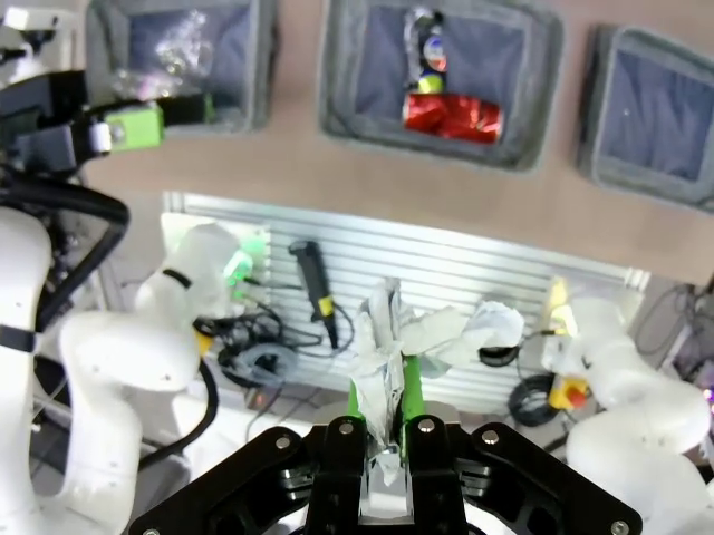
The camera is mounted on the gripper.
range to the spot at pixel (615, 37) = 34.9 cm
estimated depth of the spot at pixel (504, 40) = 45.0 cm
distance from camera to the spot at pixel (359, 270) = 82.6 cm
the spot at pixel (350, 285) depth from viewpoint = 84.5 cm
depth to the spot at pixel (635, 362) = 57.5 cm
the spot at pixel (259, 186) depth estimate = 61.5 cm
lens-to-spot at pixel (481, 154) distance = 52.7 cm
